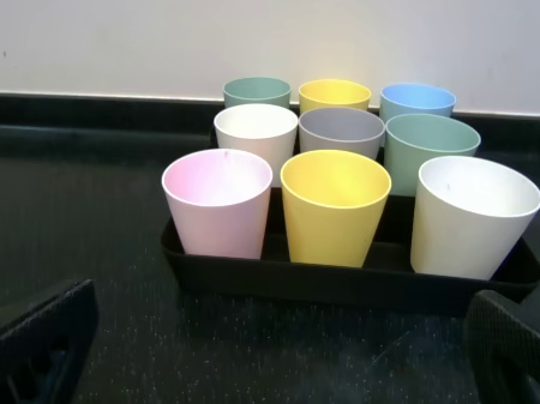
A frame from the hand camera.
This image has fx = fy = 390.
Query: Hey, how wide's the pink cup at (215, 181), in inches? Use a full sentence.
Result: The breadth of the pink cup at (215, 181) is about 2.9 inches.
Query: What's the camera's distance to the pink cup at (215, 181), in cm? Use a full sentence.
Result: The pink cup at (215, 181) is at a depth of 33.3 centimetres.
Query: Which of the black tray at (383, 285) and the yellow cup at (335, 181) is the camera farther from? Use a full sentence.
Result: Of the black tray at (383, 285) and the yellow cup at (335, 181), the one farther from the camera is the yellow cup.
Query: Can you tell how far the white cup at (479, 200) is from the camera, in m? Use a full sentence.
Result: The z-distance from the camera to the white cup at (479, 200) is 0.322 metres.
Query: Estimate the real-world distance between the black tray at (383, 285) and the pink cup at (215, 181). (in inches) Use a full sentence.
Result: The Euclidean distance from the black tray at (383, 285) to the pink cup at (215, 181) measures 6.2 inches.
